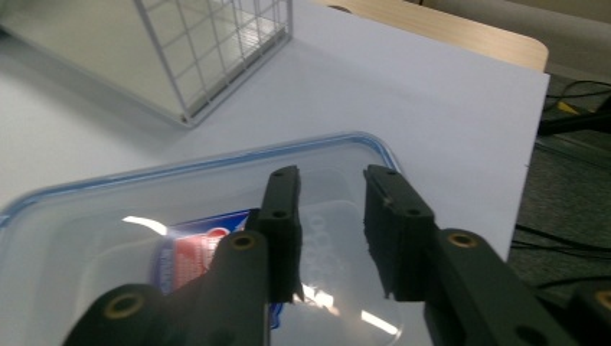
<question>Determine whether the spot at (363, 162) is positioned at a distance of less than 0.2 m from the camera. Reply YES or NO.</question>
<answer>NO</answer>
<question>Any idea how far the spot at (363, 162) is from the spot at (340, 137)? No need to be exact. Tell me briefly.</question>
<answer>Around 0.03 m, point to point.</answer>
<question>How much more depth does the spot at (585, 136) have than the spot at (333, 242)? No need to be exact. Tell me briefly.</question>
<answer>About 0.99 m.</answer>
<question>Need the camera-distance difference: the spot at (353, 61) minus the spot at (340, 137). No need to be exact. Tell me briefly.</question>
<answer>0.05 m behind.</answer>
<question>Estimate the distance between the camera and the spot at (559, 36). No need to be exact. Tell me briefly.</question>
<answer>The spot at (559, 36) sits about 1.38 m away.</answer>
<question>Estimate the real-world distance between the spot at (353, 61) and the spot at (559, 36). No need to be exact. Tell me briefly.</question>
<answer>Estimated: 1.60 m.</answer>
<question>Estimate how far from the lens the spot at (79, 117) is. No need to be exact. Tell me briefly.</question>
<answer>Estimated at 0.27 m.</answer>
